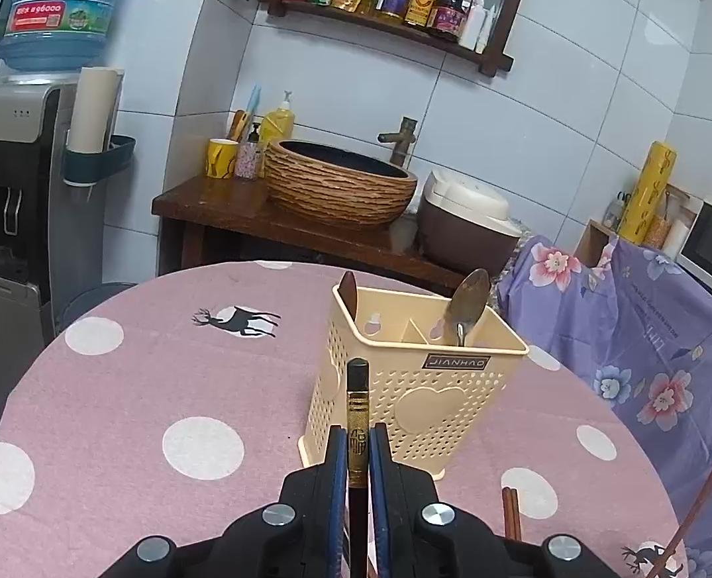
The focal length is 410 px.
> The metal spoon @ x=467, y=300 and the woven basin @ x=340, y=180: which of them is farther from the lens?
1: the metal spoon
2: the woven basin
2: the woven basin
> Pick the farther one: the round table @ x=125, y=406 or the purple floral cloth @ x=688, y=366.
1: the round table
2: the purple floral cloth
2: the purple floral cloth
> How far does the dark brown utensil @ x=348, y=289 lie from the point of view of this shot?
1: 280 mm
2: 475 mm
3: 165 mm
1: 280 mm
> Could you check which is nearer to the camera, the rice cooker @ x=466, y=219 or the cream perforated utensil holder @ x=423, y=398?
1: the rice cooker
2: the cream perforated utensil holder
2: the cream perforated utensil holder
